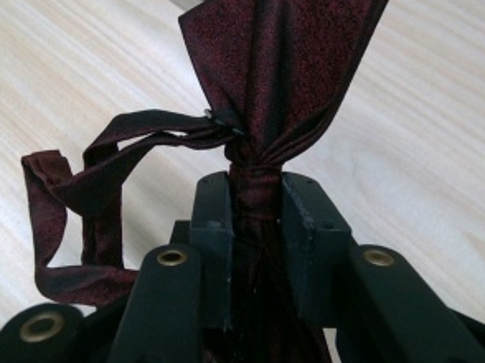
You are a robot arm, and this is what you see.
the knot at pixel (254,180) width (real)	1.3 centimetres
